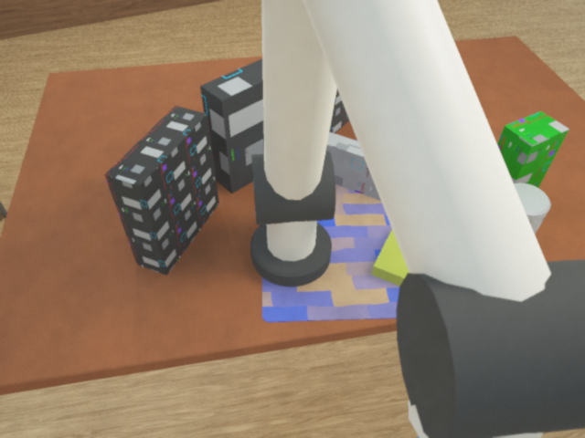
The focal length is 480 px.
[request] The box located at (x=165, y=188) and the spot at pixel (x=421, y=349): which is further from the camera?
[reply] the box located at (x=165, y=188)
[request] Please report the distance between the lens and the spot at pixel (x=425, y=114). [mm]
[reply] approx. 280 millimetres
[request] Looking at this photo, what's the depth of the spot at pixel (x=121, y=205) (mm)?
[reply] approx. 702 millimetres
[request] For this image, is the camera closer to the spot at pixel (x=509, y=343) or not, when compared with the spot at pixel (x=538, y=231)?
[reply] yep
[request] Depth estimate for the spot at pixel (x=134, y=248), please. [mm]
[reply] approx. 774 millimetres
